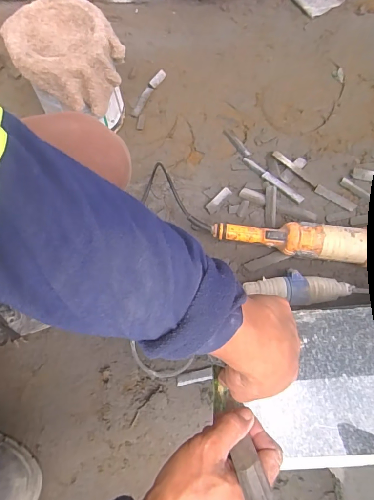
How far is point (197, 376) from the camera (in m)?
0.601
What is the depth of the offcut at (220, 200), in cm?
70.1
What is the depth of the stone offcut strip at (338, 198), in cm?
70.2
